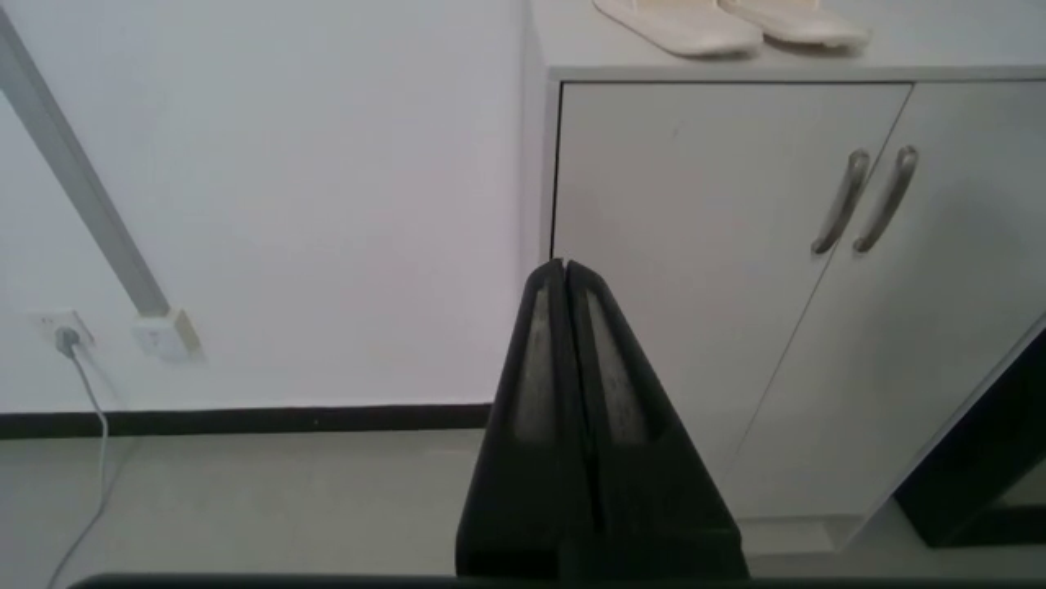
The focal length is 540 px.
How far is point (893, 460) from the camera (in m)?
0.640
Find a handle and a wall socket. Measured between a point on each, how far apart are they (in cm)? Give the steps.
Handle: pixel (867, 242), depth: about 41.9 cm
Wall socket: pixel (59, 318), depth: about 75.0 cm
Difference across the image: about 92.7 cm
Depth difference = 75.0 - 41.9 = 33.1 cm
Straight-line distance = sqrt(difference across the image^2 + depth difference^2) = sqrt(92.7^2 + 33.1^2) = 98.4 cm
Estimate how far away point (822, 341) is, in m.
0.499
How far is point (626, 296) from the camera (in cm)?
44.5
